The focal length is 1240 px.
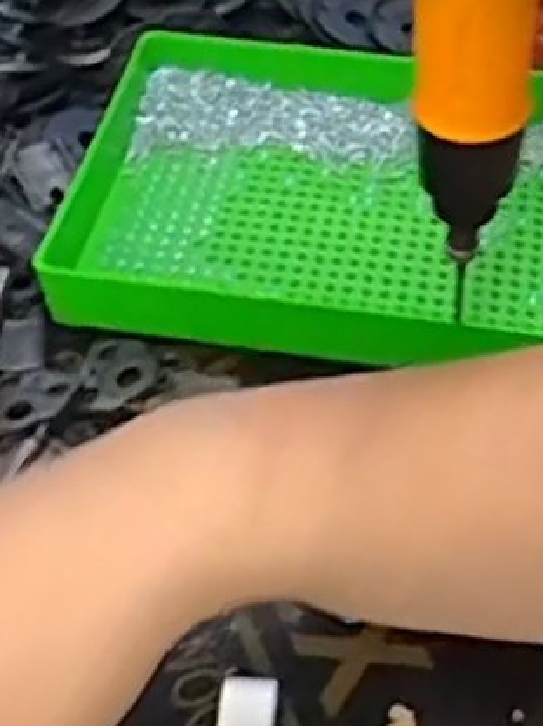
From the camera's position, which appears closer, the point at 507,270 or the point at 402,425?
the point at 402,425

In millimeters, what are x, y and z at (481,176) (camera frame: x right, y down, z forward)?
(60, -53, 350)

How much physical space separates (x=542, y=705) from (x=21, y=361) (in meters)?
0.219

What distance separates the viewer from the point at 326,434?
313mm

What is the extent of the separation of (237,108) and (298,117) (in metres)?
0.027

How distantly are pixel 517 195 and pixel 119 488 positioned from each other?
26.9 cm

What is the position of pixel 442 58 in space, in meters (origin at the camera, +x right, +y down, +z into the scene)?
(0.046, -0.081, 0.322)

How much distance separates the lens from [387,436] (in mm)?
318

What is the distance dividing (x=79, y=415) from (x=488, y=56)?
21.3 centimetres

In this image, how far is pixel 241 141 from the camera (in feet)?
1.744

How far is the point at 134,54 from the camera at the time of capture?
0.545 m

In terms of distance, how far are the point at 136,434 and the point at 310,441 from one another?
4.3 cm

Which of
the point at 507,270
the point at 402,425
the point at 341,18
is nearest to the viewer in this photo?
the point at 402,425

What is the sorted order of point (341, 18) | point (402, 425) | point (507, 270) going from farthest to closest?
point (341, 18) > point (507, 270) > point (402, 425)

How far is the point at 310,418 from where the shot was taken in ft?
1.033

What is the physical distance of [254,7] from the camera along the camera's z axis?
591mm

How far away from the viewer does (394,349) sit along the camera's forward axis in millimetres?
444

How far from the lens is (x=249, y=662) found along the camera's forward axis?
0.400m

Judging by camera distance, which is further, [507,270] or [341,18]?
[341,18]

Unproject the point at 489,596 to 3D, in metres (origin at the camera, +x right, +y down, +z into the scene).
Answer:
(0.059, 0.062, 0.342)

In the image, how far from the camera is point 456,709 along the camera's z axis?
1.278 feet

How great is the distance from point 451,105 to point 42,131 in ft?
0.849
